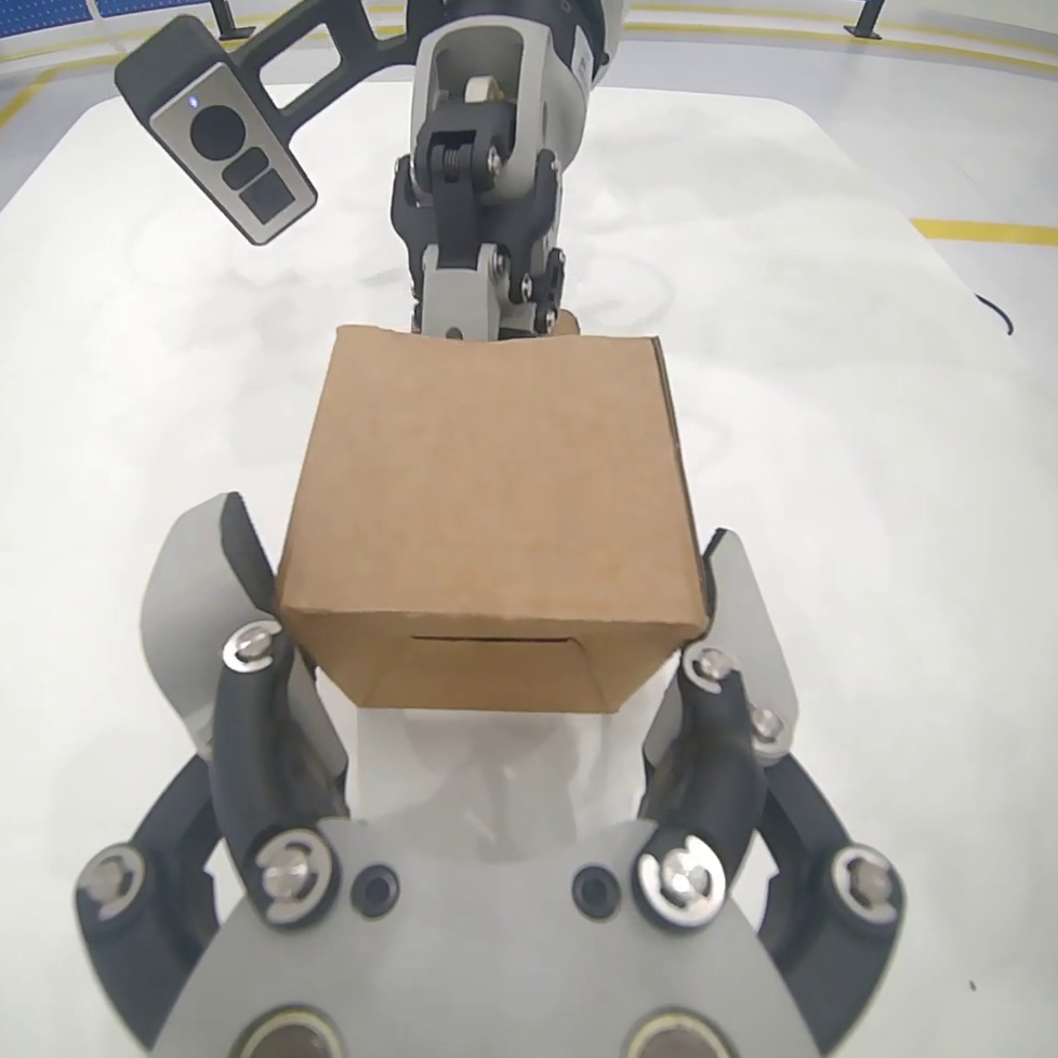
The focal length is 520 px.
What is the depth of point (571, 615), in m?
0.09
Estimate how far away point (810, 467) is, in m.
0.22
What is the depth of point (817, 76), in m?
1.96
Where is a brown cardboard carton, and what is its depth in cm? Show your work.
Position in the image: (493, 540)
Edges: (291, 515), (693, 525)
Size in the image = √((693 − 291)² + (525 − 515)²) = 402 px
Physical size ≈ 7.6 cm
Distance from the camera = focal length × physical size / size in the image = 520 × 7.6 / 402 = 9.8 cm
